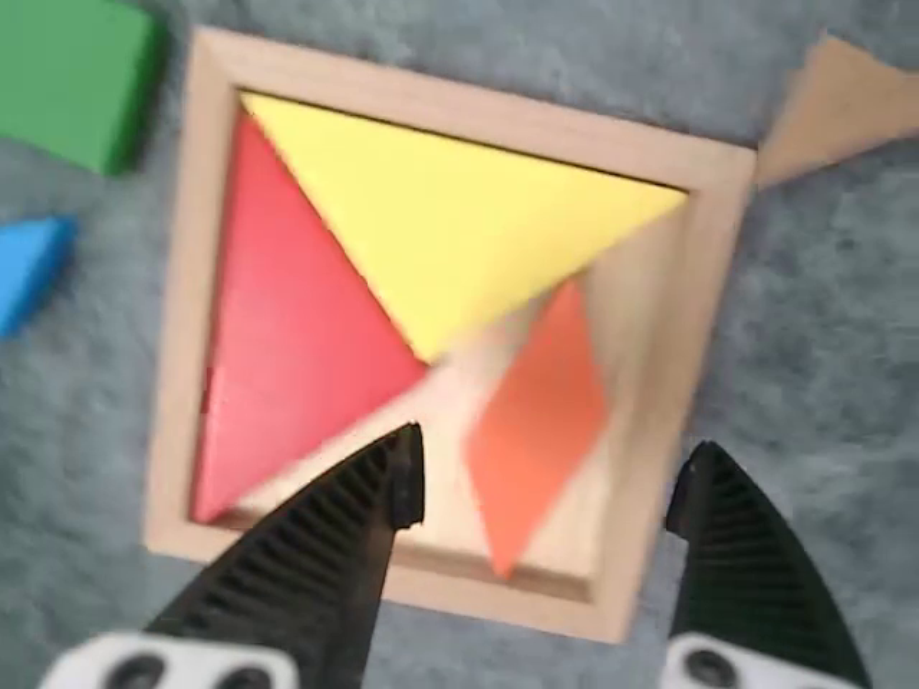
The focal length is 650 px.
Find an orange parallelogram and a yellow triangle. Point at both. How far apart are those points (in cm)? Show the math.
Orange parallelogram: pixel (534, 422), depth ≈ 15.7 cm
Yellow triangle: pixel (447, 216), depth ≈ 14.7 cm
Difference across the image ≈ 5.2 cm
Depth difference = 15.7 - 14.7 = 1.0 cm
Total distance = √(difference across the image² + depth difference²) = √(5.2² + 1.0²) = 5.3 cm
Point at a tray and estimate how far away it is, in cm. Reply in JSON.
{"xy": [692, 361], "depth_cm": 15.1}
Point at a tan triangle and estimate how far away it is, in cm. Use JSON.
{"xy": [840, 101], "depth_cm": 13.8}
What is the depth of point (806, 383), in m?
0.159
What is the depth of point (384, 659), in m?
0.179
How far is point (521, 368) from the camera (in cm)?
15.5
